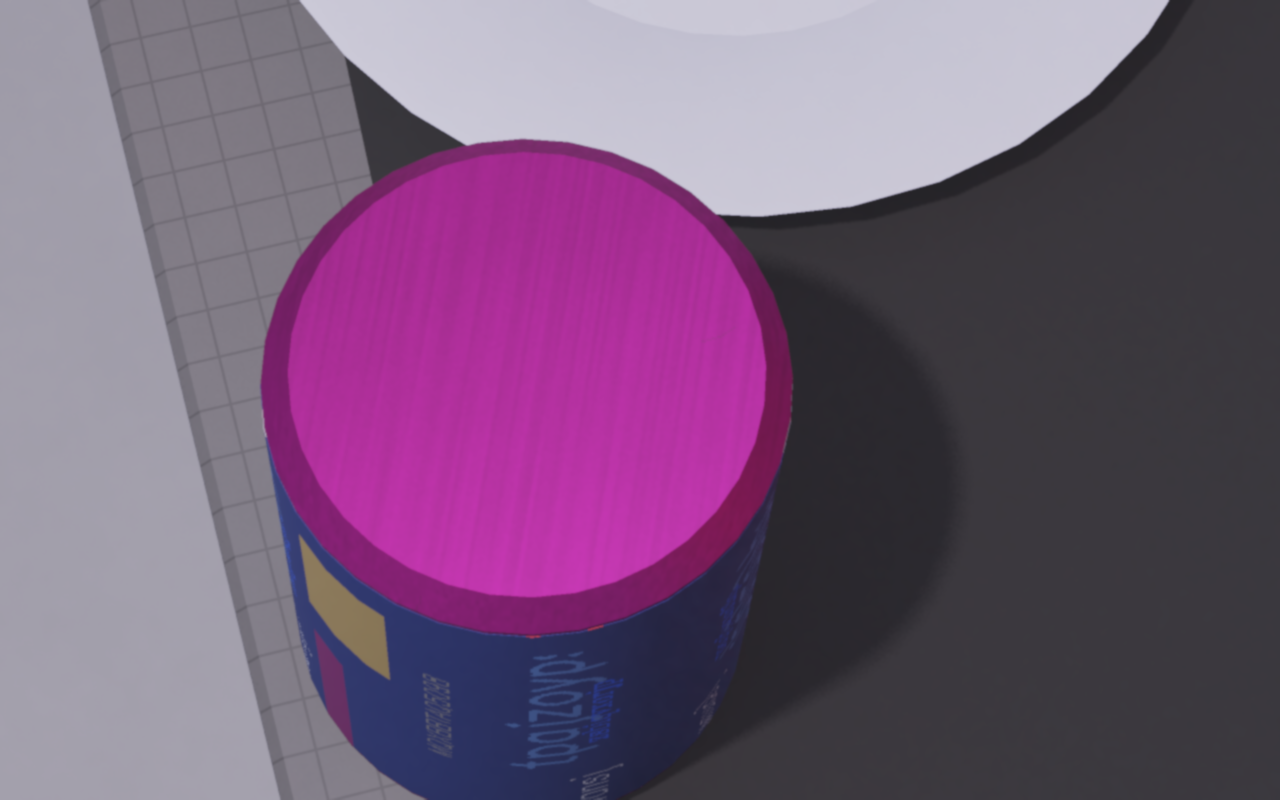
[request] If I'm looking through this camera, how far away is point <12, 374>?
[reply] approx. 1.313 m
[request] If I'm looking through this camera, how far away is point <963, 132>?
[reply] approx. 0.609 m
[request] If I'm looking through this camera, how far away is the can at <524, 467>?
[reply] approx. 0.482 m
[request] If I'm looking through this camera, how far away is point <404, 227>?
[reply] approx. 0.494 m
